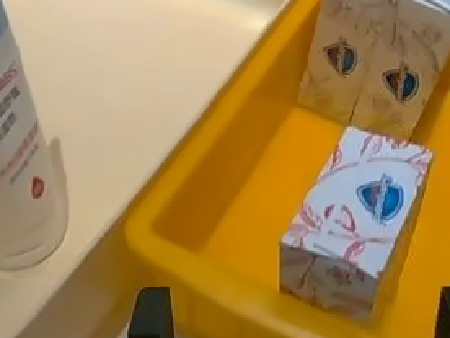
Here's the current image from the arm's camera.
**Question:** Could you tell me the width of the object at (359, 217), in inches?
**Answer:** 1.4

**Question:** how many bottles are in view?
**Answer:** there is one bottle, partly cut off at the left edge.

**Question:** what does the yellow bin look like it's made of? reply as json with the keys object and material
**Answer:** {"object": "yellow bin", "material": "plastic"}

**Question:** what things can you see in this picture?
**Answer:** there's a yellow bin with patterned boxes in it, a whitish bottle on a pale surface, and dark gripper tips at the bottom edge.

**Question:** Check the length of the object at (359, 217). I need it in inches.
**Answer:** 2.6

**Question:** Along the viewing direction, how far away is the object at (359, 217), in inches?
**Answer:** 8.5

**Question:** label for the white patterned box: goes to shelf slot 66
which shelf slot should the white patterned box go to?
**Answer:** shelf slot 66

